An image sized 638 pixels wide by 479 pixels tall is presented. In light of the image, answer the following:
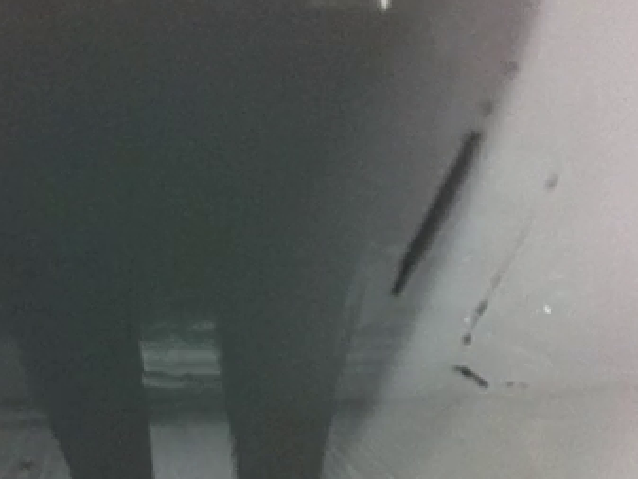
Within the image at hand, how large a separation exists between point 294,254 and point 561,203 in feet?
0.073

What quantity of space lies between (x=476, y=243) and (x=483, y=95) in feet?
0.042

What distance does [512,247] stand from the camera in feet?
0.173

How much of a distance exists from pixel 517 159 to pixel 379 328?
0.060ft

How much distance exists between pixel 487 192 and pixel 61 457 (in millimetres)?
47

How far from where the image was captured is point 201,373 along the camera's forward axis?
55 mm

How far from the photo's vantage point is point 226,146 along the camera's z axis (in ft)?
0.143

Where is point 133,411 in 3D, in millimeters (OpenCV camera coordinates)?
(-17, 16, 56)

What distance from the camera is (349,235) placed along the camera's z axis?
49 mm

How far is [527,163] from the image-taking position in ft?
0.159

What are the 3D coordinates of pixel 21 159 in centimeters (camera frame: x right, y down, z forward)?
(-2.0, -0.6, 4.1)

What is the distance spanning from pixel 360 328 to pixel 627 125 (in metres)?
0.028

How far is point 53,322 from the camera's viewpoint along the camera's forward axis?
0.162 feet

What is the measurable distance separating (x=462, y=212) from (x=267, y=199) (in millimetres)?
15

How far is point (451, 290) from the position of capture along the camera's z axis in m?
0.054

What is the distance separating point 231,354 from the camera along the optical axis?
5.4 centimetres

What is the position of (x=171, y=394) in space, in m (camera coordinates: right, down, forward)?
(-0.013, 0.014, 0.056)

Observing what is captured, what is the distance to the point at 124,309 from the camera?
5.0 centimetres
